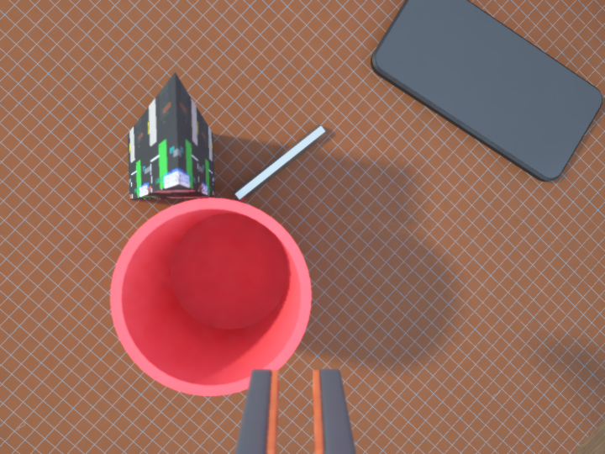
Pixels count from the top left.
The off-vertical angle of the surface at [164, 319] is 1 degree.
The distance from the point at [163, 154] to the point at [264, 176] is 10 cm.
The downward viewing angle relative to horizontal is 85 degrees.
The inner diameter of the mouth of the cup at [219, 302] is 8 cm.
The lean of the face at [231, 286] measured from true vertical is 90 degrees.
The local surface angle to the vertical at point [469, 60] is 90 degrees.
